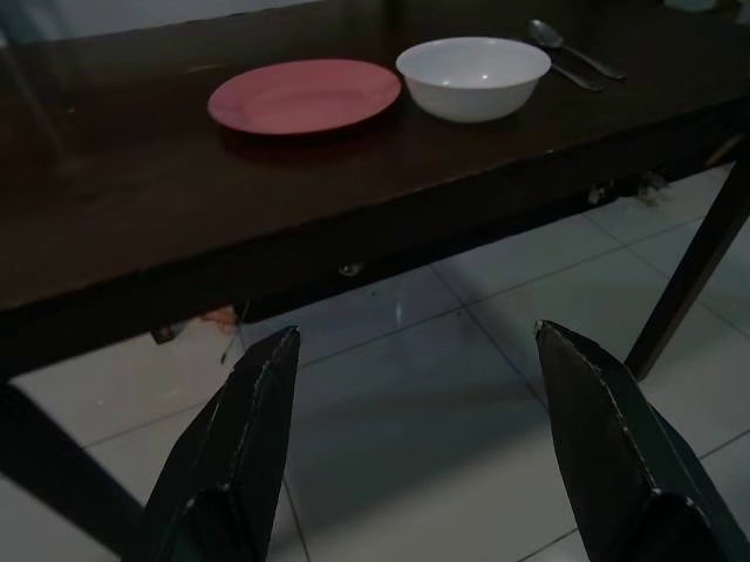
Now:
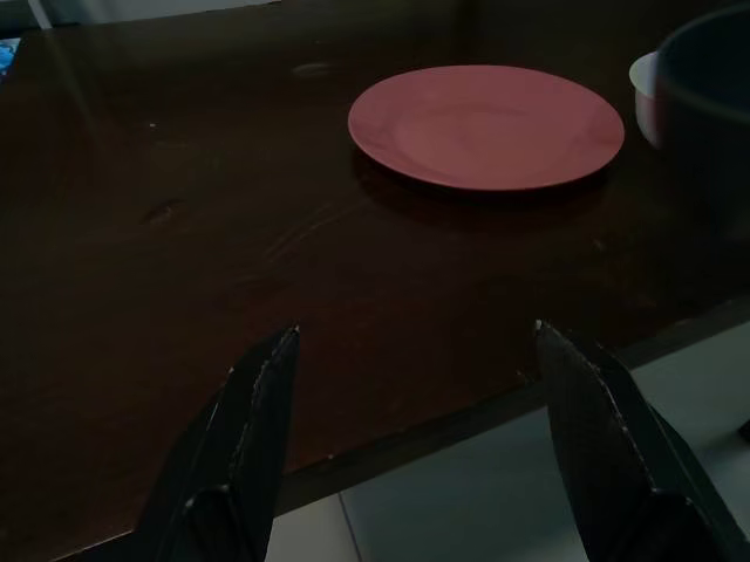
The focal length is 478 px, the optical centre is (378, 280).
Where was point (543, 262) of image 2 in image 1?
[306, 177]
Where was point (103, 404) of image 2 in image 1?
[8, 257]
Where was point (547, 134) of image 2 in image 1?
[347, 104]
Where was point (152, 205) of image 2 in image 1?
[58, 160]
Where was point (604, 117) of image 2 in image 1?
[386, 91]
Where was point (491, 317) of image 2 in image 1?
[259, 204]
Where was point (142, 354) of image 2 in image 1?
[36, 234]
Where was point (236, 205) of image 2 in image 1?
[116, 157]
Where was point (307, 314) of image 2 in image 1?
[146, 210]
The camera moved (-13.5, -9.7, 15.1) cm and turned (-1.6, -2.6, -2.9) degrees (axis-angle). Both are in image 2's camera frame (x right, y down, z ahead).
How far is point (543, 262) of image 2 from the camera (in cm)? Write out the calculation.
Same point in image 1: (306, 177)
Lens distortion: small
Without the rotation = (306, 177) rotated by (1.6, 2.6, 2.9) degrees = (333, 161)
Shift in x = 333 - 543 = -210 px
Pixels from centre = 333 - 378 = -45 px
Depth = (focal length * move right - pixels from centre * move ahead) / shift = (478 * (-13.5) - (-45) * 15.1) / (-210) = (-6453 - (-679.5)) / (-210) = -5773.5 / (-210) = 27.5 cm
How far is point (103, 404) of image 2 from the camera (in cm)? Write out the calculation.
Same point in image 1: (8, 257)
Lens distortion: small
Without the rotation = (8, 257) rotated by (1.6, 2.6, 2.9) degrees = (43, 227)
Shift in y = 227 - 404 = -177 px
Pixels from centre = 227 - 280 = -53 px
Depth = (focal length * move down - pixels from centre * move ahead) / shift = (478 * (-9.7) - (-53) * 15.1) / (-177) = (-4636.6 - (-800.3)) / (-177) = -3836.3 / (-177) = 21.7 cm
